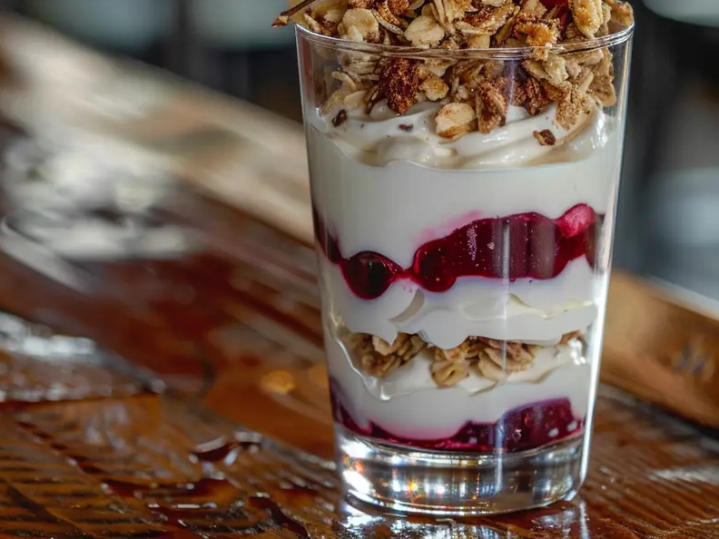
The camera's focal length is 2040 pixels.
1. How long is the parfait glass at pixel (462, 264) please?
It comes to about 0.119 m.
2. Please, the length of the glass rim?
around 0.083 m
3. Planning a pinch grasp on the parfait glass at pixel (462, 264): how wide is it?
Close to 0.075 m.
